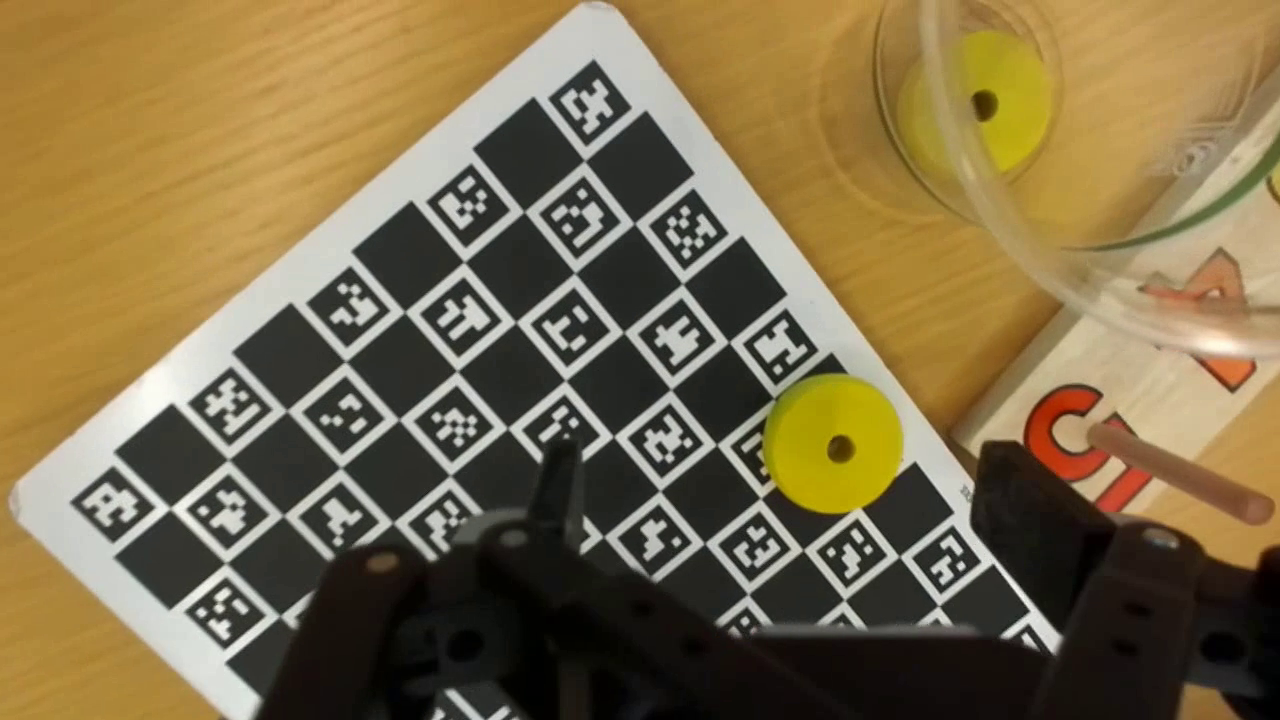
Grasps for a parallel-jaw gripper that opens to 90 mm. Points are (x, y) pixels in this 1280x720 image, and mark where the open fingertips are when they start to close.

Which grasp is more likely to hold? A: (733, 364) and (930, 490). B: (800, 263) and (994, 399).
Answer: A

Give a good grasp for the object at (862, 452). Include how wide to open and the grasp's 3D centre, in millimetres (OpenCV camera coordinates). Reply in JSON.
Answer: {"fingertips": [[758, 523], [896, 353]], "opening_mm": 59, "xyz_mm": [50, 20, 199]}

